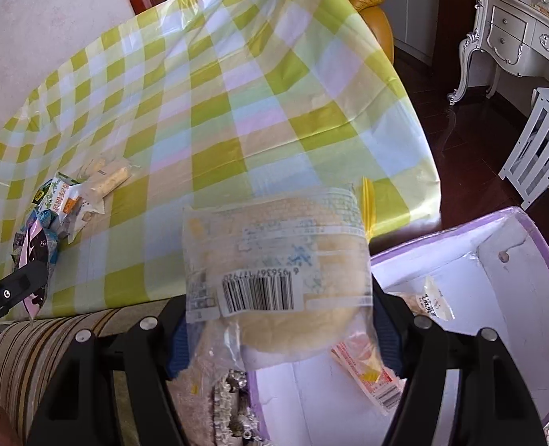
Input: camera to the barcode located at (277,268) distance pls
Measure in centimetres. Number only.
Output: 8.1
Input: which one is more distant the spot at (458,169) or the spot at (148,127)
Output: spot at (458,169)
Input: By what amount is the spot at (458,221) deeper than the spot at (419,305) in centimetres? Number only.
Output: 51.9
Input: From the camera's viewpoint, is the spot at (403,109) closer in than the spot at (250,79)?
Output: yes
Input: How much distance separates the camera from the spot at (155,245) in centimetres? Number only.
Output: 20.4
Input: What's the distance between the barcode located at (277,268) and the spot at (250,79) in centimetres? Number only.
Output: 31.2
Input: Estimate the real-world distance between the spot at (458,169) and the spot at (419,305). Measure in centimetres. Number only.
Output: 95.3
